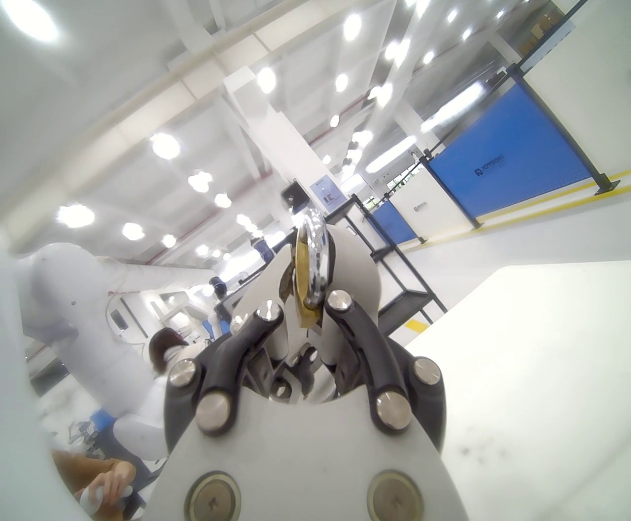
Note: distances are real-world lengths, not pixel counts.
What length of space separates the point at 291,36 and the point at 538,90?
2877 mm

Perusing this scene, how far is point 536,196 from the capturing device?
204.3 centimetres

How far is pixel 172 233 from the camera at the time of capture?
5586 mm

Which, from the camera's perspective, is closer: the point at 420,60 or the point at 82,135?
the point at 82,135

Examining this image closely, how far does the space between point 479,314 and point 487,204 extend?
2.651 m

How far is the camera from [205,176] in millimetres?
4612

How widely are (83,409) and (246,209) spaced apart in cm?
509.9

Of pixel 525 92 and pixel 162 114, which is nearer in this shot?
pixel 525 92

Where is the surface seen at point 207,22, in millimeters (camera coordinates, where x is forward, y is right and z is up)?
(2764, -1254, 2818)

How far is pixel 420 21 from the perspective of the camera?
12.435 feet

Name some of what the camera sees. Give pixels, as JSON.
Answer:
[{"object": "brass padlock", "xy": [308, 275]}]

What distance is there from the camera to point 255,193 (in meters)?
6.120

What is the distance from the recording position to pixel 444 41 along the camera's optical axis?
4.710 meters

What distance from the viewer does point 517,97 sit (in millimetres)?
1696

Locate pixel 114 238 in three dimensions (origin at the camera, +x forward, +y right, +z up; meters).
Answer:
(4.525, -3.799, 0.234)

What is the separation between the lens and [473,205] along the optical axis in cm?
270.9

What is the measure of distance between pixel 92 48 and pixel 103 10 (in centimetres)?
40.7

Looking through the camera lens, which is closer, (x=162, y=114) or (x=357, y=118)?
(x=162, y=114)
